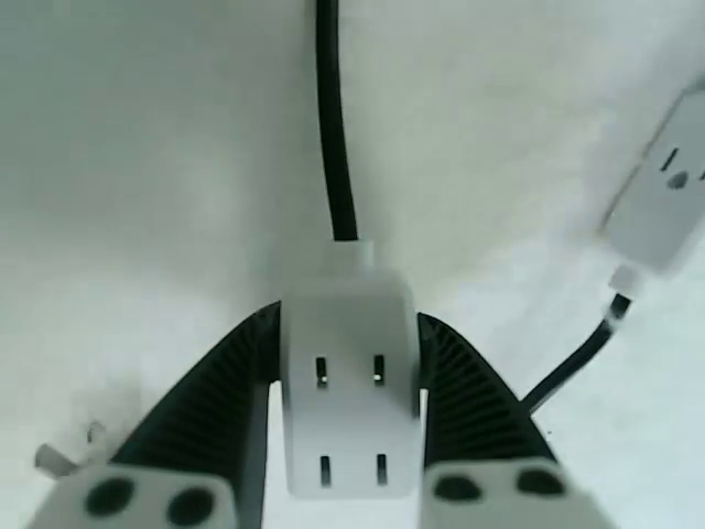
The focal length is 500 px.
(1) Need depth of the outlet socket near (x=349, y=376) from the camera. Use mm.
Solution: approximately 111 mm
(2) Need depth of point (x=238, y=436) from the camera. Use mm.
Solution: approximately 88 mm
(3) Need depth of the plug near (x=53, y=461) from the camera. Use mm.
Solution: approximately 121 mm
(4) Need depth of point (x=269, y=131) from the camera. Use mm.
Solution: approximately 108 mm
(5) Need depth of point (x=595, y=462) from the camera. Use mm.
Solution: approximately 190 mm
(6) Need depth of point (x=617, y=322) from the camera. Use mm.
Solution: approximately 164 mm
